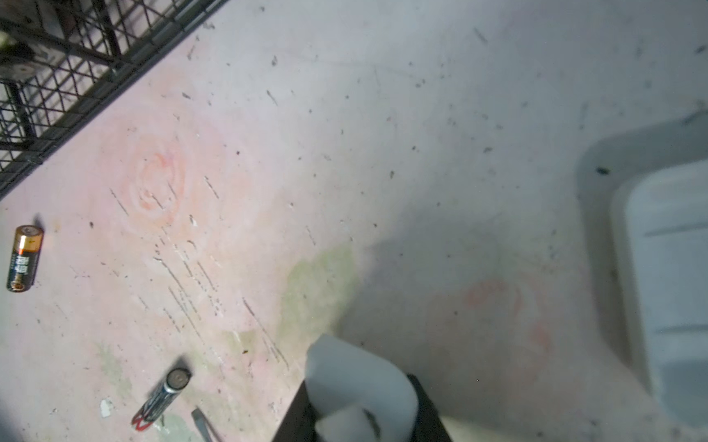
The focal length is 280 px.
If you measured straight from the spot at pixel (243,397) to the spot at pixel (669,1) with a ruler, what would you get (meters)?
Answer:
0.181 m
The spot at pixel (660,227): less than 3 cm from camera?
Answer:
Nope
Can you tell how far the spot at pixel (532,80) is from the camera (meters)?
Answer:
0.074 m
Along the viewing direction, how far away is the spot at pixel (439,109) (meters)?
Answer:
0.083 m
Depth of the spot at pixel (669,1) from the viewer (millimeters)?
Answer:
64 mm
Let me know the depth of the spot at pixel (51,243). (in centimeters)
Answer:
16.6 cm
